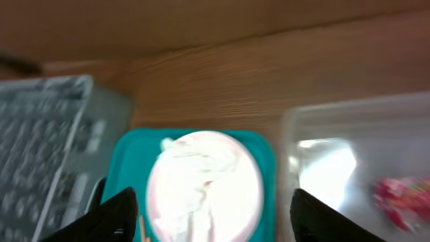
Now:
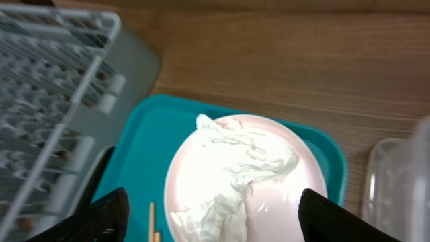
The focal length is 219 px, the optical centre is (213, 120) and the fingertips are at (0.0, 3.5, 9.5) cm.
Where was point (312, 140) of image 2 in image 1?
[250, 141]
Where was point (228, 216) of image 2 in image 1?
[193, 213]
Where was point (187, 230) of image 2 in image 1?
[168, 231]
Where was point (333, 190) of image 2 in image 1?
[268, 176]
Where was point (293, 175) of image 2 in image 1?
[236, 171]
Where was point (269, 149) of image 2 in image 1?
[217, 155]
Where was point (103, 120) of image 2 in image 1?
[93, 157]
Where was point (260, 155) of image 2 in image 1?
[211, 161]
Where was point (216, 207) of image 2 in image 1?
[185, 208]
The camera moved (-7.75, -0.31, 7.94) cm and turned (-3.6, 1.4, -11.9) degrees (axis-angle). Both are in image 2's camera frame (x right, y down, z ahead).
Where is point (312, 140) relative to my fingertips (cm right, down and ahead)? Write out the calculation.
Match in image 1: (250, 141)
Lens distortion: small
Corrected for the turn = (250, 141) rotated by (3.6, -1.4, 11.9) degrees = (241, 134)
Disparity in x = 241 - 312 = -71 px
Pixels from centre = 241 - 213 = 28 px
Depth = (focal length · move right - pixels from centre · move ahead) / disparity = (219 · (-7.75) - 28 · 7.94) / (-71) = (-1697.25 - 222.32) / (-71) = -1919.57 / (-71) = 27.0 cm
Right of the camera ≈ 12.4 cm
Down from the camera ≈ 2.6 cm
From the fingertips = (right, down, depth) - fingertips = (12.4, 2.6, 27.0) - (0.0, 3.5, 9.5) = (12.4, -0.9, 17.5) cm
Is that point where the fingertips would close? no
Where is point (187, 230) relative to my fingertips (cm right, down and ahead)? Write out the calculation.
Match in image 1: (168, 231)
Lens distortion: small
Corrected for the turn = (168, 231) rotated by (3.6, -1.4, 11.9) degrees = (144, 203)
Disparity in x = 144 - 187 = -43 px
Pixels from centre = 144 - 213 = -69 px
Depth = (focal length · move right - pixels from centre · move ahead) / disparity = (219 · (-7.75) - (-69) · 7.94) / (-43) = (-1697.25 - (-547.86)) / (-43) = -1149.39 / (-43) = 26.7 cm
Right of the camera ≈ -3.1 cm
Down from the camera ≈ 13.6 cm
From the fingertips = (right, down, depth) - fingertips = (-3.1, 13.6, 26.7) - (0.0, 3.5, 9.5) = (-3.1, 10.1, 17.2) cm
Is that point where the fingertips would close? no
